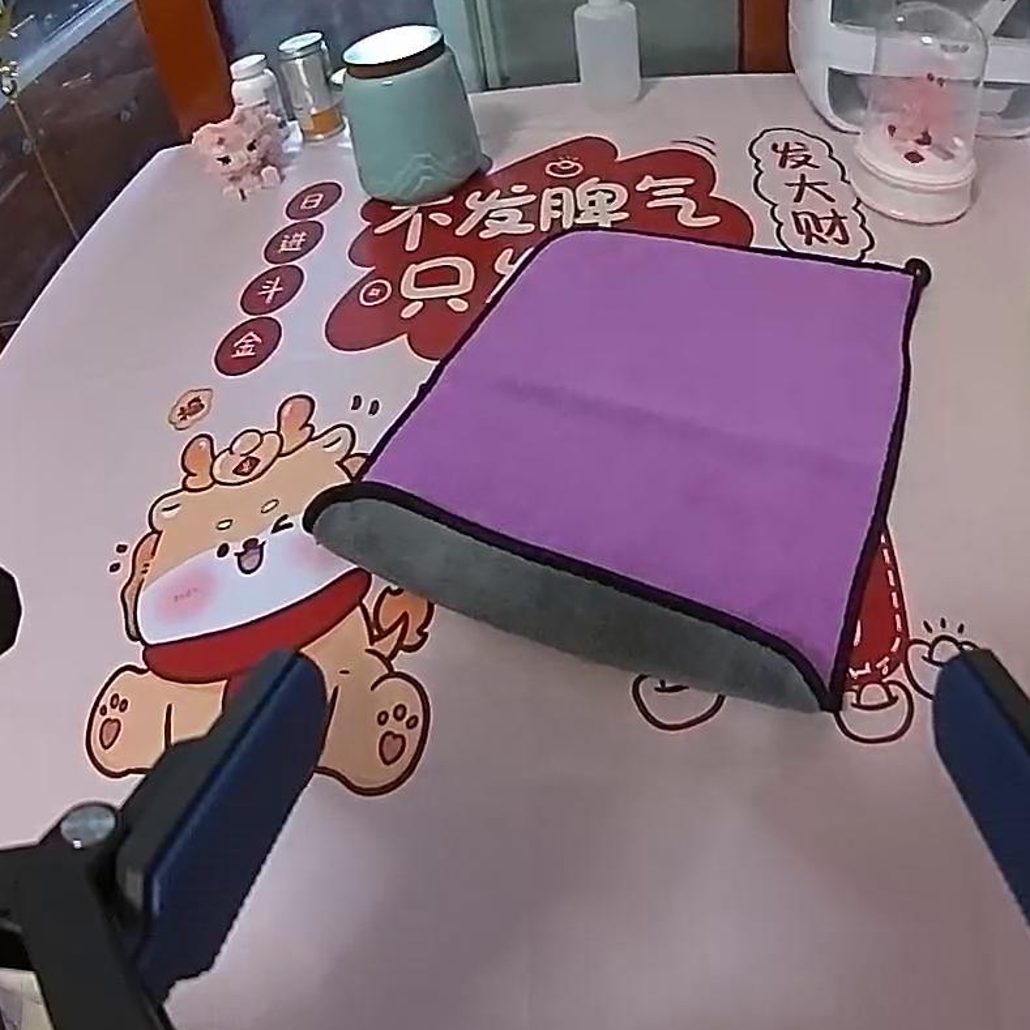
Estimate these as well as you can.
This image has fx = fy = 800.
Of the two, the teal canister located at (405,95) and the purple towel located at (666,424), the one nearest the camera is the purple towel.
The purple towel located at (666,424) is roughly 29.5 centimetres across.
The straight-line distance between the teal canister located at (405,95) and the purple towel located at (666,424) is 36.0 centimetres.
